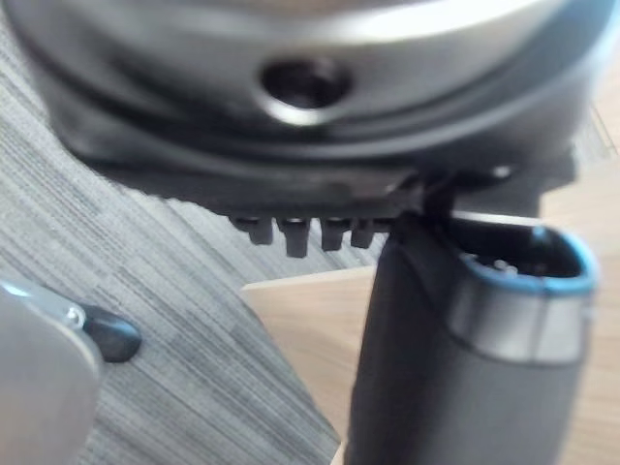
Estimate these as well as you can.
The spot at (279, 358) and the spot at (359, 89): which is further from the camera? Answer: spot at (279, 358)
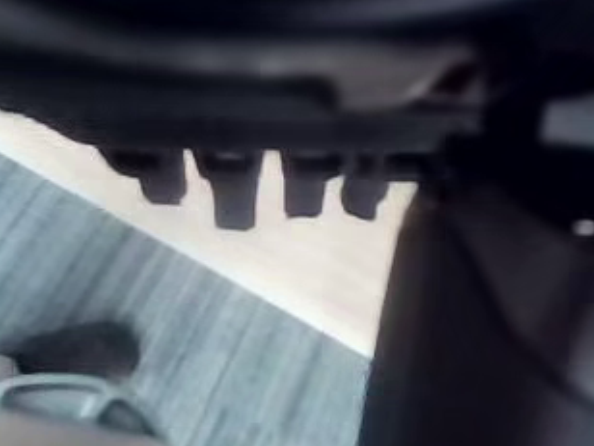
The spot at (432, 139) and the spot at (267, 363): which is further from the camera? Answer: spot at (267, 363)
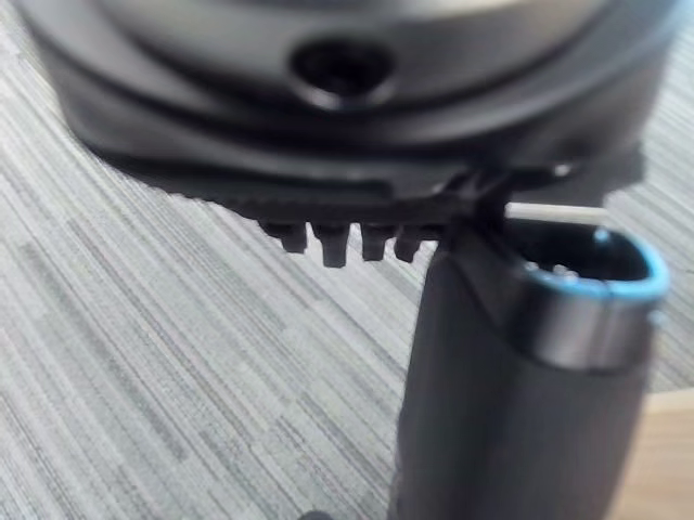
The spot at (95, 52) and the spot at (180, 268): which is further from the camera? Answer: spot at (180, 268)
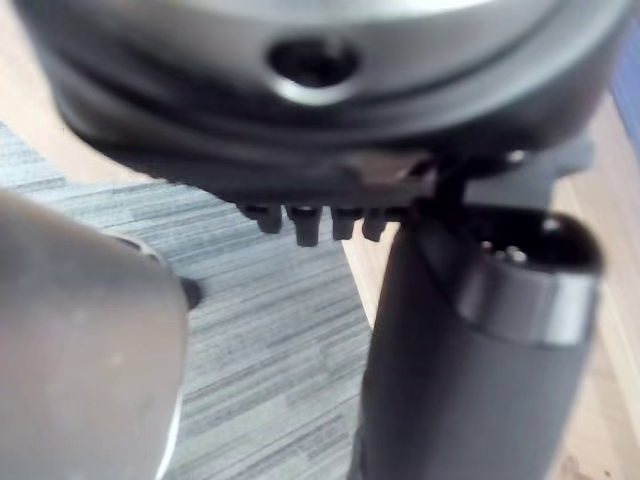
The spot at (279, 308) and the spot at (100, 88): which is further from the camera? Answer: spot at (279, 308)
